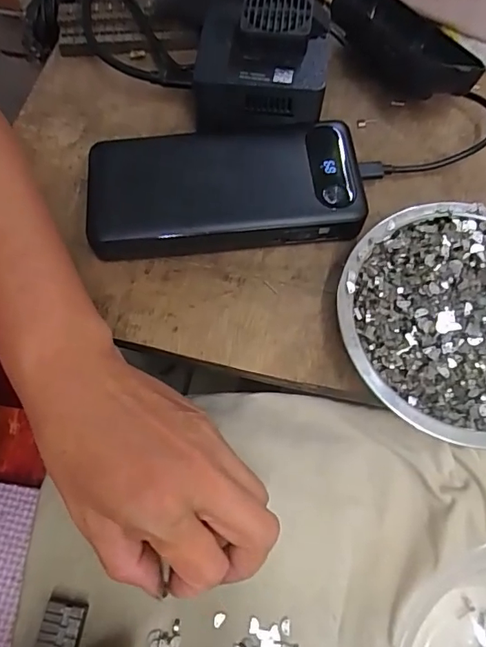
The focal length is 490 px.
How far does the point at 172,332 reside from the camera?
0.881 feet

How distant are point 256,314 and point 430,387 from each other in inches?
3.72

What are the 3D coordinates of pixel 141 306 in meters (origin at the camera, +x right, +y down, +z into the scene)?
(-0.058, -0.010, 0.274)

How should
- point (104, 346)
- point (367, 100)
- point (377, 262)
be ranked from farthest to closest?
point (367, 100), point (377, 262), point (104, 346)

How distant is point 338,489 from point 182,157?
203mm

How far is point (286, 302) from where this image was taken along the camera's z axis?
27.5 centimetres

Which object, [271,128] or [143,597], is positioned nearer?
[143,597]

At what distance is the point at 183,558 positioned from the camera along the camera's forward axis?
19.9 centimetres

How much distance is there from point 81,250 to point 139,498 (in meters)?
0.152

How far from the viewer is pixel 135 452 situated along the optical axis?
20.2cm

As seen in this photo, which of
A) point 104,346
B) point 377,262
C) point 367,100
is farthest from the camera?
point 367,100

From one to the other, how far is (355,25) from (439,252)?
16.7 centimetres

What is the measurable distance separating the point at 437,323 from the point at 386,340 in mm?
25

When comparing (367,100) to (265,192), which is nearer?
(265,192)

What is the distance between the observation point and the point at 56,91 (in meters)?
0.334

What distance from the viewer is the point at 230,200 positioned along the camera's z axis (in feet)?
0.902

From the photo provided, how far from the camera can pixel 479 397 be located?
24.5 centimetres

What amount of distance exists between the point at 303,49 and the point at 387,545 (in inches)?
10.65

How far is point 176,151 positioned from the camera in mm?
285

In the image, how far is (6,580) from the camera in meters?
0.248

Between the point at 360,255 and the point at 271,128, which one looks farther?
the point at 271,128

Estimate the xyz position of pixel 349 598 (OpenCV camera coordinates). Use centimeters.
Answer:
(5.2, 13.5, 25.2)

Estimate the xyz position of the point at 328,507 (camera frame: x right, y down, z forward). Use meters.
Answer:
(0.043, 0.094, 0.260)
